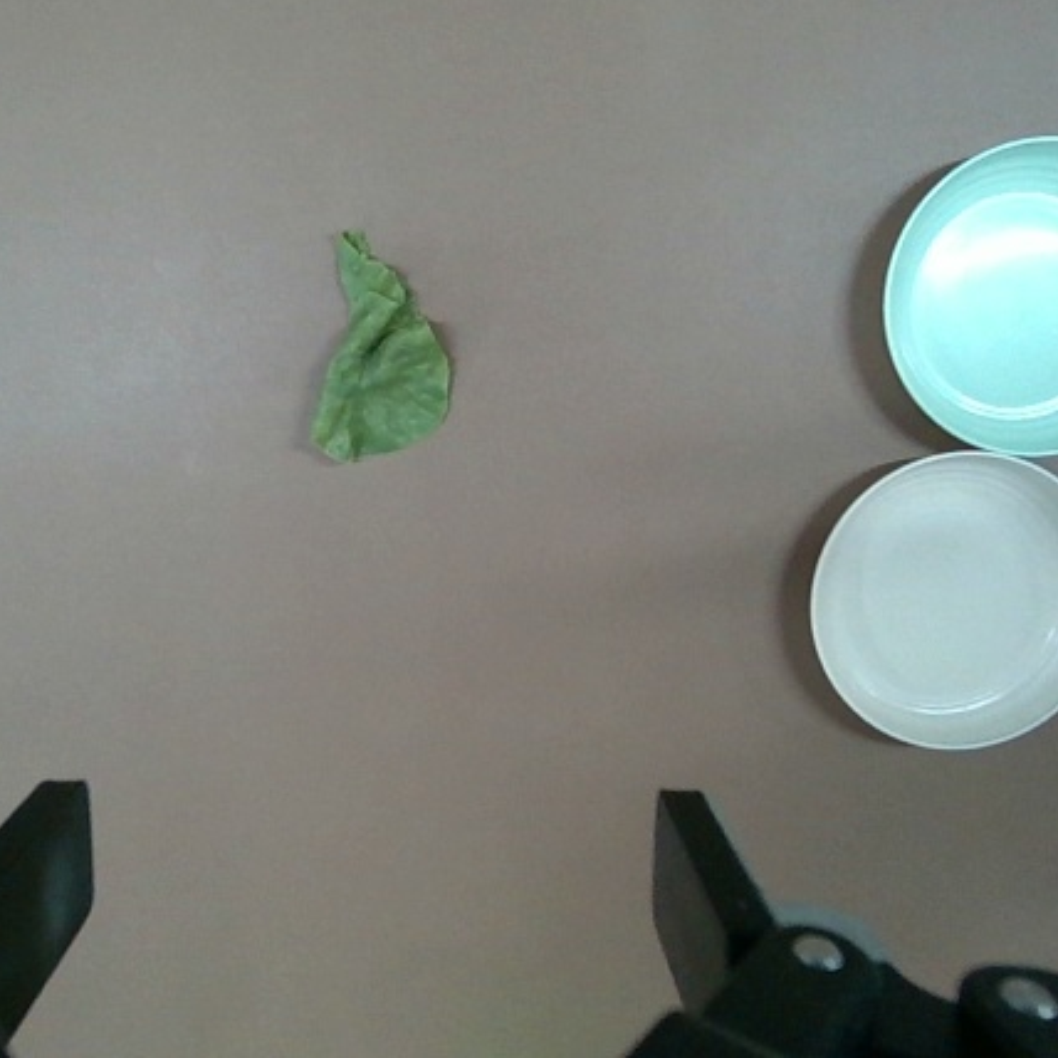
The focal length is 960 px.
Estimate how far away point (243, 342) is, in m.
0.627
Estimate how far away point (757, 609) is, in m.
0.645
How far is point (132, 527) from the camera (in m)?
0.641
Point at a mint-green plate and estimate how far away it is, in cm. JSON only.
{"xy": [1046, 273], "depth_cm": 61.6}
